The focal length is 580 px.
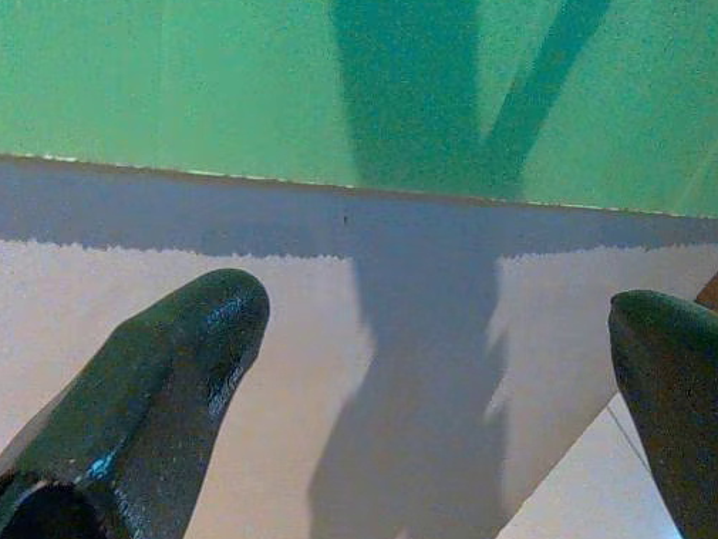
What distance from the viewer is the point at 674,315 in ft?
0.276

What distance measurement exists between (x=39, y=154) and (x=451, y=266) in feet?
0.583

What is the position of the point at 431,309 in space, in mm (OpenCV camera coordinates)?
(38, 21, 301)

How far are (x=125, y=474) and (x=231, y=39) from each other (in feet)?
0.476

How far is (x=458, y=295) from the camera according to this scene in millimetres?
297

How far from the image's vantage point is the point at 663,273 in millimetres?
326

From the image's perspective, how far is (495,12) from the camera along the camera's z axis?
0.618 ft

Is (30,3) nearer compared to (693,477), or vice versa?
(693,477)

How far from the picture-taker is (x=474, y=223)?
26.3cm

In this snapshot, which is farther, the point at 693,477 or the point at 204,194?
the point at 204,194

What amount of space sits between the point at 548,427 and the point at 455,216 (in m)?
0.242

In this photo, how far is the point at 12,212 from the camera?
0.206m

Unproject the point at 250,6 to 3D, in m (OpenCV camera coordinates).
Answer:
(-0.032, -0.078, 0.170)

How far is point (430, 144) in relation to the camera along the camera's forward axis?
21.9 centimetres

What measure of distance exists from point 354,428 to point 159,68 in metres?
0.253

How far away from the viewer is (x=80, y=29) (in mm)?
164

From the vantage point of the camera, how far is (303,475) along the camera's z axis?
39.0cm

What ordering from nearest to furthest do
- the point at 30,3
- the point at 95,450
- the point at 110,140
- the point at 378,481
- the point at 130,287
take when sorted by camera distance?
the point at 95,450 → the point at 30,3 → the point at 110,140 → the point at 130,287 → the point at 378,481

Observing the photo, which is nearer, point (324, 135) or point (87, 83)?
point (87, 83)

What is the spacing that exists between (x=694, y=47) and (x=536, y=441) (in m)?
0.312

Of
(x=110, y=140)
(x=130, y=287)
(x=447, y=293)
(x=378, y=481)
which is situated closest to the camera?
(x=110, y=140)

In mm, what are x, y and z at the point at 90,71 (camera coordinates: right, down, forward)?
(-79, -59, 172)

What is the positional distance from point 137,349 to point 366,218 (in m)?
0.177
